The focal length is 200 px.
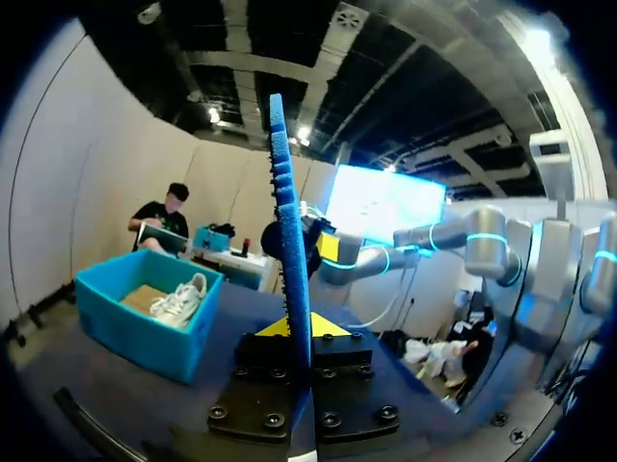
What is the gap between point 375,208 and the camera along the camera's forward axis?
171.1 cm

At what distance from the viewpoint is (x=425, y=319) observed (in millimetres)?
2286

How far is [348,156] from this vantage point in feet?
16.991

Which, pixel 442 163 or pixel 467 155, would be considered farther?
pixel 442 163

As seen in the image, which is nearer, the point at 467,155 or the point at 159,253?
the point at 159,253

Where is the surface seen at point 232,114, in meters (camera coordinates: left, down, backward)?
(2.058, -3.425, -4.706)

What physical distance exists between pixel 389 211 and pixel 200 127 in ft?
19.549

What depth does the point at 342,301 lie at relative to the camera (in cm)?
221.8

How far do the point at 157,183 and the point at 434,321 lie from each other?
13.296 ft

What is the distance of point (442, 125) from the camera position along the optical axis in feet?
10.787

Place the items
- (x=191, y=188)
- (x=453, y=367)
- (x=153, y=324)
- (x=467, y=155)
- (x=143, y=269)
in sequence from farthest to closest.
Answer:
(x=467, y=155), (x=191, y=188), (x=453, y=367), (x=143, y=269), (x=153, y=324)

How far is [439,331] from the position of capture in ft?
7.588

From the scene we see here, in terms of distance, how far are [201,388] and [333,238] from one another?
1.267ft

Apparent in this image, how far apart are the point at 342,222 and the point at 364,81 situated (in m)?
3.181

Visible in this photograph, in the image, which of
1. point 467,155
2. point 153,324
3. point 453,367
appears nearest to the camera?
point 153,324

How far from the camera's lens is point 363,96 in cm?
340.4

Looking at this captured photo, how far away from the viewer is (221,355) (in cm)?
41.1

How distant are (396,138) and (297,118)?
2.582 m

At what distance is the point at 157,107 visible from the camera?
3274mm

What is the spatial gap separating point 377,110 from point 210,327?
15.560 ft

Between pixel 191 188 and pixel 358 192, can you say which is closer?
pixel 358 192

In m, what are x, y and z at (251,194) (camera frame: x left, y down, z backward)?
(0.654, -0.489, -2.326)

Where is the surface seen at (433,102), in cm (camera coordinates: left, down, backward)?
(-251.7, -265.4, -280.0)
